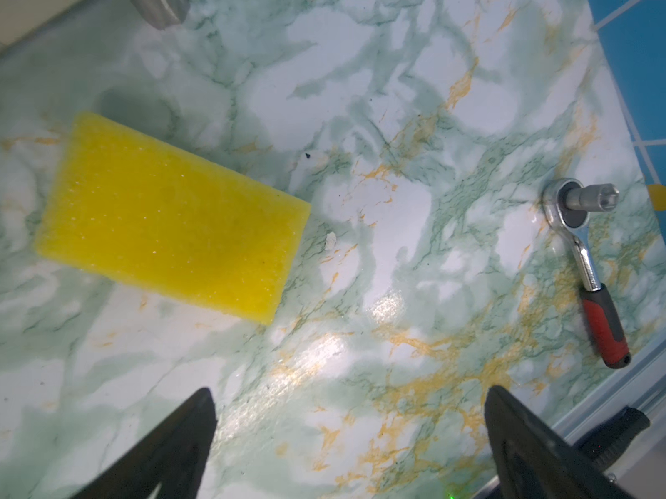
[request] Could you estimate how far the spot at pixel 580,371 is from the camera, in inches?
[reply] 8.7 in
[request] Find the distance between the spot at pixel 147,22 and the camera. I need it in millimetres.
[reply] 149 mm
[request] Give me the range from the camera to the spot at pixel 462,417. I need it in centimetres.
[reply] 21.0 cm
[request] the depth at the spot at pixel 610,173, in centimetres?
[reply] 20.3 cm
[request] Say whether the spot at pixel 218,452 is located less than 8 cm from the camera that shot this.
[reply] no
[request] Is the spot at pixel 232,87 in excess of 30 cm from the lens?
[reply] no
